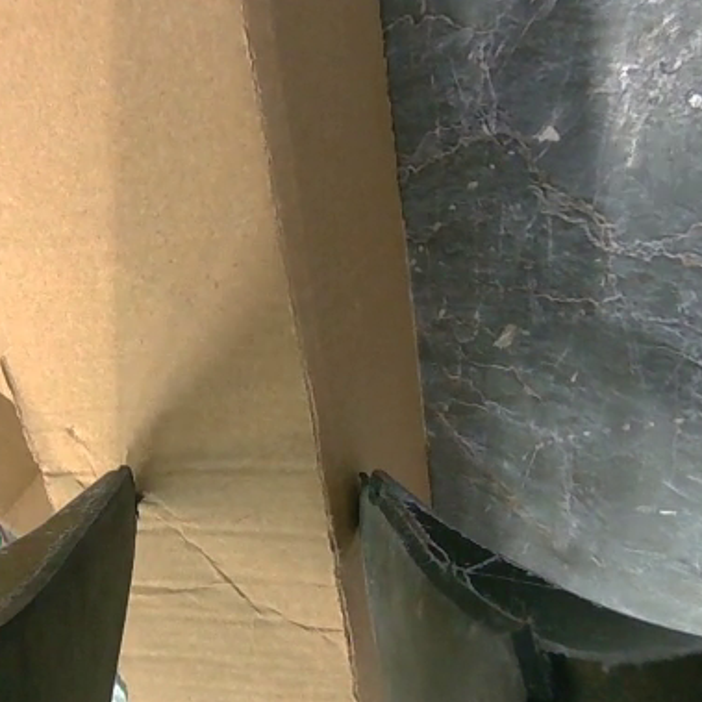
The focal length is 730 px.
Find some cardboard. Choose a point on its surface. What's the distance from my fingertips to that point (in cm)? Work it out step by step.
Where the fingertips would meet: pixel (244, 489), depth ~ 14.9 cm
Cardboard: pixel (173, 184), depth ~ 11.3 cm
Forward = object depth - fingertip depth = 11.3 - 14.9 = -3.6 cm
Right of the fingertips ~ -1.1 cm
Down from the fingertips ~ -5.2 cm
Distance = sqrt(forward**2 + right**2 + down**2) = sqrt((-3.6)**2 + (-1.1)**2 + (-5.2)**2) = 6.4 cm
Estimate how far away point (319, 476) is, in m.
0.128
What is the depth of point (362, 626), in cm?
14.7
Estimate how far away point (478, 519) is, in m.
0.194
